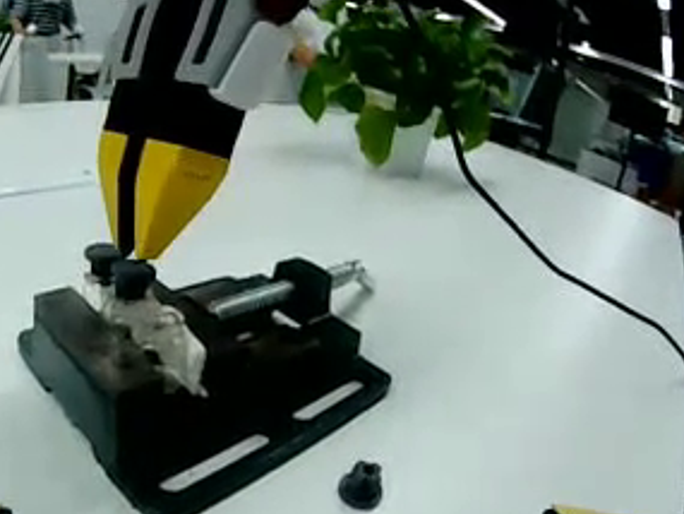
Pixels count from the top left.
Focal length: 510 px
**Question:** Can you tell how much farther the camera is from the plant seen at (406,78) than from pixel (99,447)? I need it in centimetres.
**Answer:** 57.4

**Question:** Can you tell how much farther the camera is from pixel (651,224) than from pixel (603,493)? I need it in centimetres.
**Answer:** 101.6

**Question:** Can you tell how much farther the camera is from pixel (361,25) than from pixel (94,505)? I need it in centimetres.
**Answer:** 60.2

**Question:** Can you tell how much farther the camera is from pixel (438,238) than from pixel (399,255)? I need it in centimetres.
**Answer:** 7.8

